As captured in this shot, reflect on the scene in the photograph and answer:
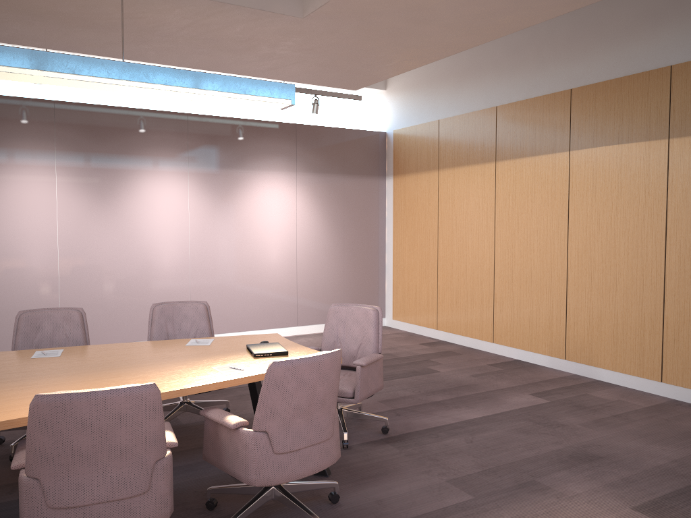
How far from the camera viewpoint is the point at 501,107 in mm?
7219

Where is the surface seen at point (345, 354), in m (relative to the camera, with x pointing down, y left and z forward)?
(0.76, 0.00, 4.77)

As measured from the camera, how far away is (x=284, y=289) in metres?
8.55

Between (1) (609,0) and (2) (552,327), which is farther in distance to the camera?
(2) (552,327)

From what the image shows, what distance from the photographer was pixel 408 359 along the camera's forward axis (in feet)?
23.3

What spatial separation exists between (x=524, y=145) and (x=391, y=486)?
4602 mm

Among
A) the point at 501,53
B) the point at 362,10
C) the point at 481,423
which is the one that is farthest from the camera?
the point at 501,53

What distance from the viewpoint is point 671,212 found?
545 centimetres

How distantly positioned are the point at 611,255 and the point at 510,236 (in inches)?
53.9

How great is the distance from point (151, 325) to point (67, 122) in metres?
3.45

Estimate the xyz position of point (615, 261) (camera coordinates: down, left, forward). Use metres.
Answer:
(0.02, -2.69, 5.96)

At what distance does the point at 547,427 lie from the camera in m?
4.73

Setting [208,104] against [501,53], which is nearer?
[501,53]

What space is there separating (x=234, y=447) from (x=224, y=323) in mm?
5246

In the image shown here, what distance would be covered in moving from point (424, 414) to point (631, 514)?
1970 mm

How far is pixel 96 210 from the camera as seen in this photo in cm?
722

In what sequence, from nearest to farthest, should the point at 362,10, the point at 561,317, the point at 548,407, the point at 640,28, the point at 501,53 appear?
1. the point at 362,10
2. the point at 548,407
3. the point at 640,28
4. the point at 561,317
5. the point at 501,53

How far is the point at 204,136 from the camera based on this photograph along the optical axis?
7.85m

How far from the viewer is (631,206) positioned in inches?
228

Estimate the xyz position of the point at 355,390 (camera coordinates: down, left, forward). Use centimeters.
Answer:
(94, -7, 427)

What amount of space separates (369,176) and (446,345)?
114 inches

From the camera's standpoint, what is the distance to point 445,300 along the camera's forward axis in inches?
323

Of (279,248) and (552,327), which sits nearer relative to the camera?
(552,327)
